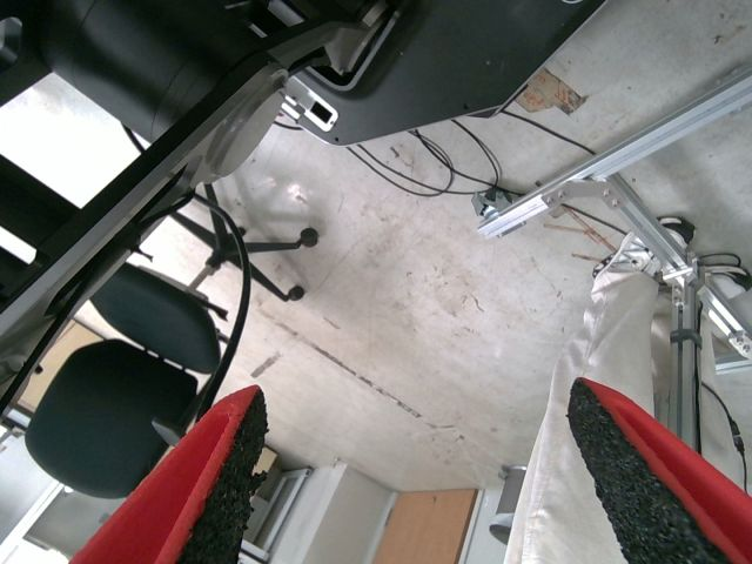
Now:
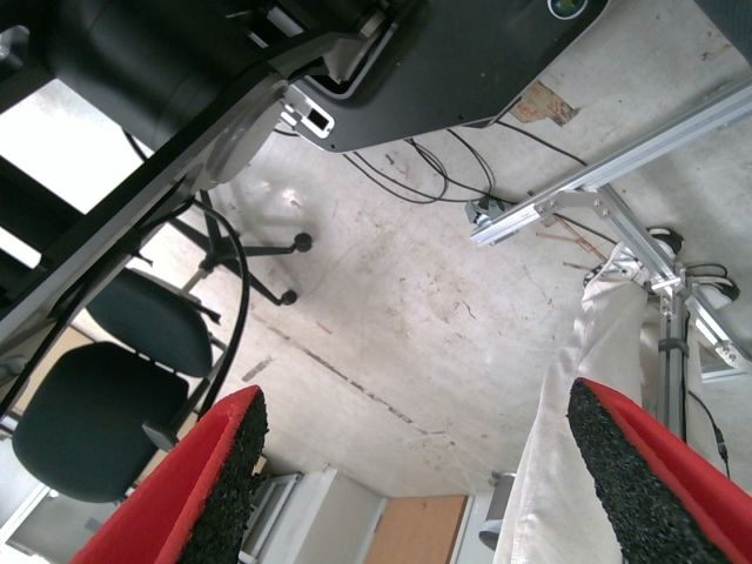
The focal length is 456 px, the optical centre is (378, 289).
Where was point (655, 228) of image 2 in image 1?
[665, 217]
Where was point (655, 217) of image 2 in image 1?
[665, 206]
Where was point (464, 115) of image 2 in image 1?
[469, 105]
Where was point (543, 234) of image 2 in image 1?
[551, 225]
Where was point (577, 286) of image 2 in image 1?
[586, 277]
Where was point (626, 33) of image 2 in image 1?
[635, 17]
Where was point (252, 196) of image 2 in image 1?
[257, 192]
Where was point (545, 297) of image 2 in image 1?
[554, 289]
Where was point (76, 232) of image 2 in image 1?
[72, 226]
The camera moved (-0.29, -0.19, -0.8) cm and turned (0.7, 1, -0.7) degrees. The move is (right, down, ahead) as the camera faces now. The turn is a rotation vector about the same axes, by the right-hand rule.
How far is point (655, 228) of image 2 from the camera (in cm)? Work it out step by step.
In image 1: (665, 217)
Lens distortion: small
Without the rotation = (665, 217) rotated by (-0.7, -1, 0.7) degrees = (654, 227)
Disparity in x = 654 - 655 = -1 px, too small to triangulate
Depth by eye ≈ 110.9 cm
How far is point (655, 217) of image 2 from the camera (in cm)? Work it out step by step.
In image 1: (665, 206)
Lens distortion: small
Without the rotation = (665, 206) rotated by (-0.7, -1, 0.7) degrees = (654, 216)
Disparity in x = 654 - 655 = -1 px, too small to triangulate
Depth by eye ≈ 109.2 cm
